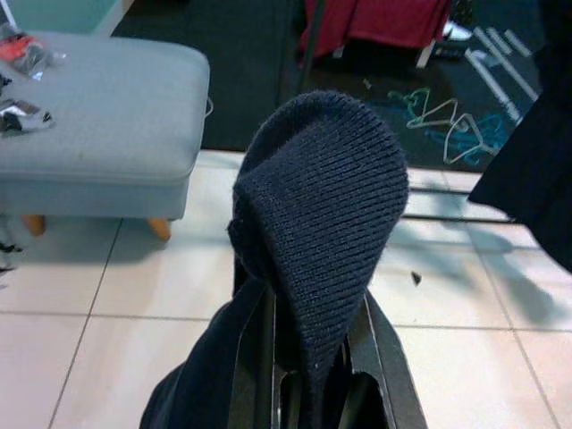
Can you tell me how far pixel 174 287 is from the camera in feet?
3.149

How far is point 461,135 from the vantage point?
1620 mm

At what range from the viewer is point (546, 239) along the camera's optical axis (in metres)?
1.028

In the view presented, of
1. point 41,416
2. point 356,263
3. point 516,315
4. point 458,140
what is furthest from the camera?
point 458,140

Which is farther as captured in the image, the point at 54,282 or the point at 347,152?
the point at 54,282

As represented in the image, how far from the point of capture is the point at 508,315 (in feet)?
3.445

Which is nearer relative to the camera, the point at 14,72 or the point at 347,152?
the point at 347,152

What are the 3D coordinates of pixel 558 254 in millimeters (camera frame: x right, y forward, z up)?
(765, 1019, -120)

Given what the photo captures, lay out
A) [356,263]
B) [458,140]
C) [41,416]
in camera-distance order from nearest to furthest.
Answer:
[356,263], [41,416], [458,140]

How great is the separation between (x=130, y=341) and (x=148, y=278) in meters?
0.168

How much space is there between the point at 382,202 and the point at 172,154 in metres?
0.754

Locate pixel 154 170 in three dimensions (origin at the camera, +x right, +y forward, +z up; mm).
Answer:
(-275, 748, 86)

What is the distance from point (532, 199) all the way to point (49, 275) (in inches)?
50.95

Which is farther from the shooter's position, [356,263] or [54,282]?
[54,282]

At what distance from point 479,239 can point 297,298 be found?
4.388 feet

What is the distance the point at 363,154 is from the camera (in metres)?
0.075

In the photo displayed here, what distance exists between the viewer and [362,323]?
7.2 centimetres

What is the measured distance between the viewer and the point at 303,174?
0.076 m

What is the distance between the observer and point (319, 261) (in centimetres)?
7.0

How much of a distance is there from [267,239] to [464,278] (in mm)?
1192

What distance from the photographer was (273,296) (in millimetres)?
72

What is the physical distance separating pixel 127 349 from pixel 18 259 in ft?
1.287

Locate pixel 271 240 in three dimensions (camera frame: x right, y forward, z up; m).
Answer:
(-0.003, 0.073, -0.006)
